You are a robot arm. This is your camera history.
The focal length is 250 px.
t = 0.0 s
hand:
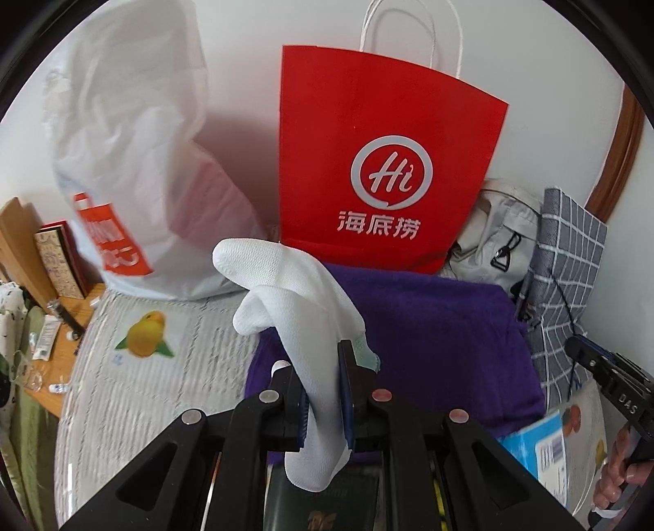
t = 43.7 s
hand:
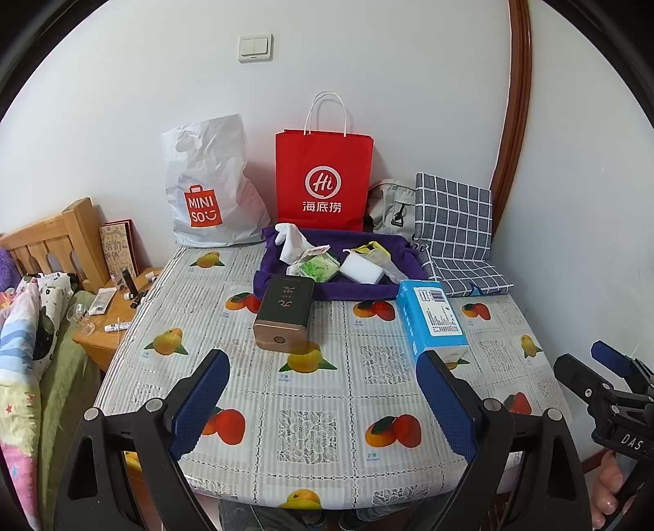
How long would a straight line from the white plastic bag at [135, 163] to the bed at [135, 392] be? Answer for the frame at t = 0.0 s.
9.1 in
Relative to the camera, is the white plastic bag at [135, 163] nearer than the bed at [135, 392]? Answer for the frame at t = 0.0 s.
Yes
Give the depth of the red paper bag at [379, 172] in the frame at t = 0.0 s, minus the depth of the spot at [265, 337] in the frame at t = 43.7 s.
-5.7 in
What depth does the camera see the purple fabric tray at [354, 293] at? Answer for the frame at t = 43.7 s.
18.8 in
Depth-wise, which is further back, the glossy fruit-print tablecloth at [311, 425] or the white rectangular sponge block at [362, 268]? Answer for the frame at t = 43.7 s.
The white rectangular sponge block
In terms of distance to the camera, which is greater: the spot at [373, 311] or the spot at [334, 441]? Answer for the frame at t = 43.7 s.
The spot at [373, 311]
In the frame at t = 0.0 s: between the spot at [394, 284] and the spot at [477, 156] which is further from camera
The spot at [394, 284]
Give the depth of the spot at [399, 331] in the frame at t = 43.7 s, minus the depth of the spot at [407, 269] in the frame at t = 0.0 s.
4.5 in
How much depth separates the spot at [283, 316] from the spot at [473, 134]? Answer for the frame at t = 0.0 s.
3.6 in
